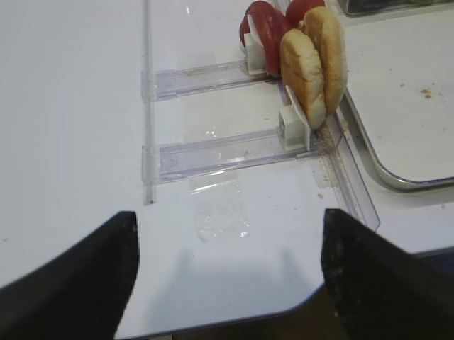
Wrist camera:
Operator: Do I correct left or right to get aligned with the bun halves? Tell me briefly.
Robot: That's right.
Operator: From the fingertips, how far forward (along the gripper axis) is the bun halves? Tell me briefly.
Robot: 0.169 meters from the fingertips.
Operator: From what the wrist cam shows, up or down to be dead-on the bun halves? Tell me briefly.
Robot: Head up to aim at the bun halves.
